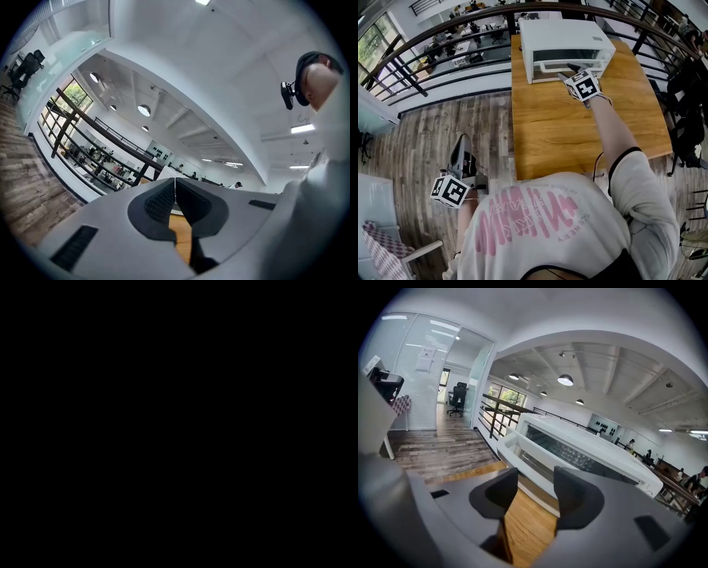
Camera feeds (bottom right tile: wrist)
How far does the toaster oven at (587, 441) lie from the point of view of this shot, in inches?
5.7 in
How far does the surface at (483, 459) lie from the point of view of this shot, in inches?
49.5 in
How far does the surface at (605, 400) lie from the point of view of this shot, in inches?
175.2 in
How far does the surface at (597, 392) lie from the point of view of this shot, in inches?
171.8 in
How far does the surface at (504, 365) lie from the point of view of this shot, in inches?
161.7 in
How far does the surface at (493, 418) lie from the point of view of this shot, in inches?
65.9 in
